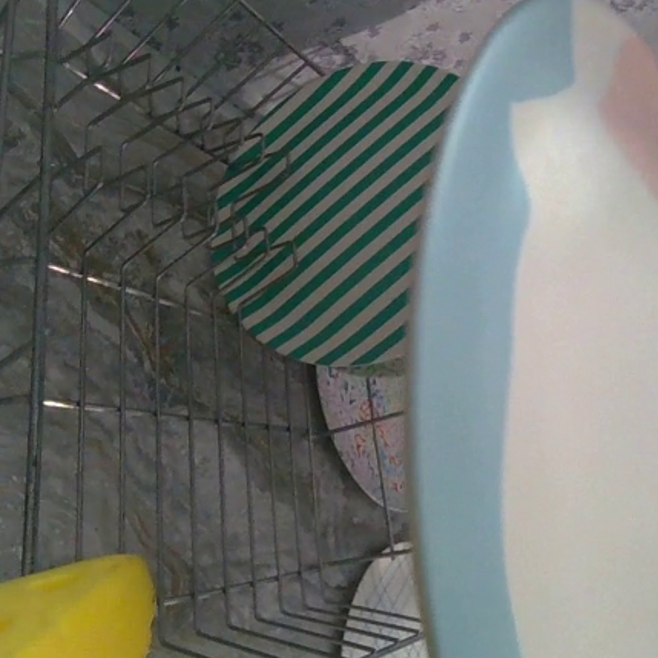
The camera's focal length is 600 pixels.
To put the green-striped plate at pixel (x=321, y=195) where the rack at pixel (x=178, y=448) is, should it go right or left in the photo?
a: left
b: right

a

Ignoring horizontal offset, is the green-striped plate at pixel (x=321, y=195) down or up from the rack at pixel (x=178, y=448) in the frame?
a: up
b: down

a

